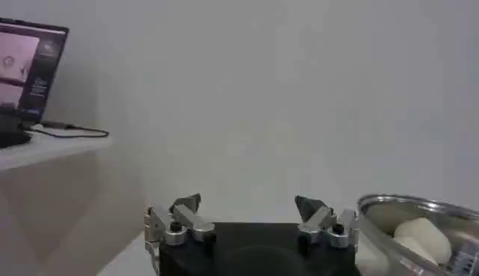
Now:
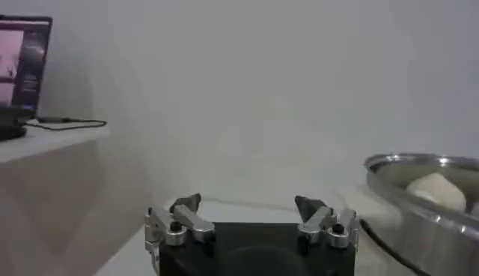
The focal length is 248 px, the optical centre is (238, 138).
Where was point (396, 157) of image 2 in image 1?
[387, 197]
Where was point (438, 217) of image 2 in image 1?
[421, 269]
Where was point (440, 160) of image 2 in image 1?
[429, 204]
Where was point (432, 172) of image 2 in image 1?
[420, 217]
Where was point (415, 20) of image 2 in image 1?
[413, 66]
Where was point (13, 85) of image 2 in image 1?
[22, 88]
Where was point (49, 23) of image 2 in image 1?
[65, 33]
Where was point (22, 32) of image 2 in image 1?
[37, 39]
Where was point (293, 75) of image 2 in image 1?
[294, 105]
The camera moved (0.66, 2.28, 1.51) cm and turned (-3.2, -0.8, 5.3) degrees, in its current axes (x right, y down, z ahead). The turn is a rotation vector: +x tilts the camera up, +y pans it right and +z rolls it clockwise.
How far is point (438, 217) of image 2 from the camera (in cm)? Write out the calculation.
In image 1: (421, 269)
Lens distortion: small
Corrected for the turn = (421, 269) rotated by (3.2, 0.8, -5.3) degrees = (432, 236)
Parallax in y = 236 - 217 = 19 px
Pixels from centre = 236 - 138 = 98 px
Depth = (focal length * move down - pixels from centre * move ahead) / parallax = (248 * 2.28 - 98 * 1.51) / 19 = (565.44 - 147.98) / 19 = 417.46 / 19 = 22.0 cm
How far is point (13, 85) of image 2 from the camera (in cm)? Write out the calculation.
In image 1: (22, 88)
Lens distortion: small
Corrected for the turn = (22, 88) rotated by (3.2, 0.8, -5.3) degrees = (21, 94)
Parallax in y = 94 - 85 = 9 px, too small to triangulate
Depth by eye: about 60.5 cm
